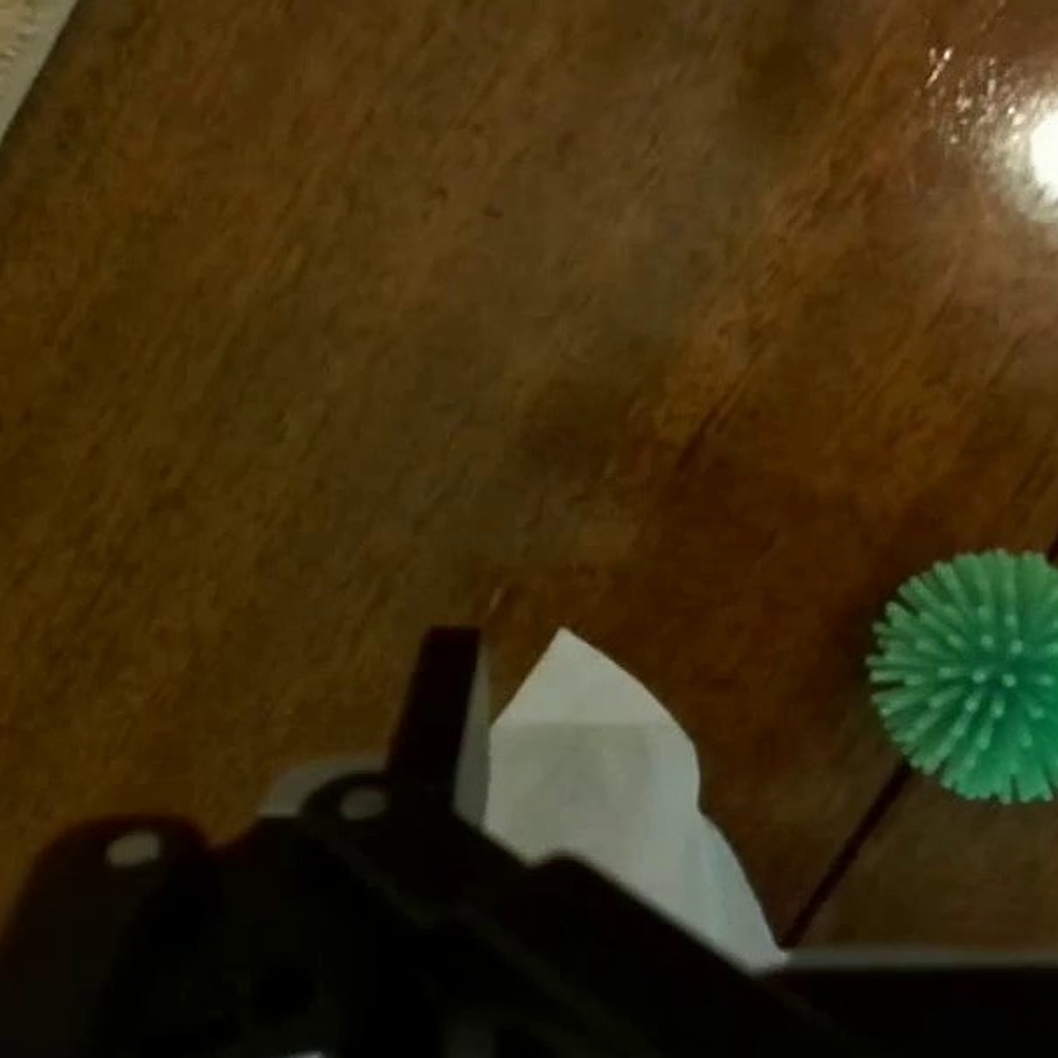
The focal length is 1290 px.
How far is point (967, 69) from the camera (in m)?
0.209
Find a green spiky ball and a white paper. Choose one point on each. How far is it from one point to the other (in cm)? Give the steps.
Green spiky ball: at (1004, 671), depth ≈ 18.3 cm
White paper: at (592, 755), depth ≈ 21.8 cm
Gap in the image plane ≈ 6.2 cm
Depth gap = 21.8 − 18.3 = 3.5 cm
Distance = √(gap in the image plane² + depth gap²) = √(6.2² + 3.5²) = 7.1 cm
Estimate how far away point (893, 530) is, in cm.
21.3
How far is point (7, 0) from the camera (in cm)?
21.6
